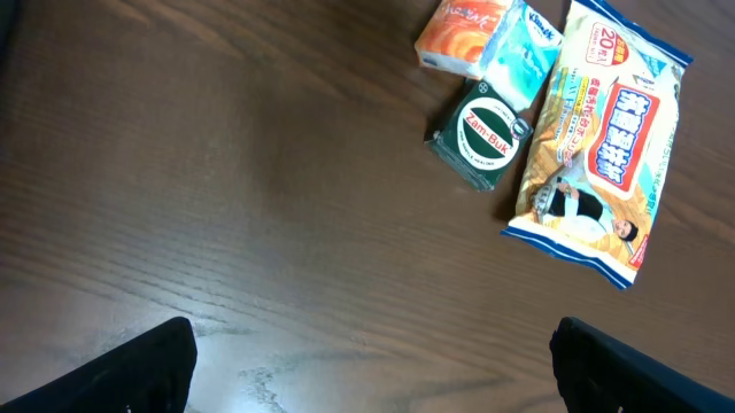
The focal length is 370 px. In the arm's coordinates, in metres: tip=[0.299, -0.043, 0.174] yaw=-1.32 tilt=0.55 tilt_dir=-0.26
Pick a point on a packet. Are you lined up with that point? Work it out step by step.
Packet: pixel (603, 141)
Spot straight below the gripper: (294, 257)
Offset right in the image ~ 0.241 m
Offset up in the image ~ 0.093 m
Image right, in the arm's axes = (cos(yaw), sin(yaw)) = (cos(-1.32), sin(-1.32)) = (0.248, -0.969)
Image up, in the arm's axes = (-sin(yaw), cos(yaw)) = (0.969, 0.248)
Move = offset right * image right + offset up * image up = 0.241 * (0.248, -0.969) + 0.093 * (0.969, 0.248) = (0.150, -0.210) m
Goal = tip + move = (0.299, -0.043) + (0.150, -0.210) = (0.449, -0.253) m
Distance to move = sqrt(0.150**2 + (-0.210)**2) = 0.258 m
Lined up (within 0.02 m)? 0.258 >= 0.02, so no
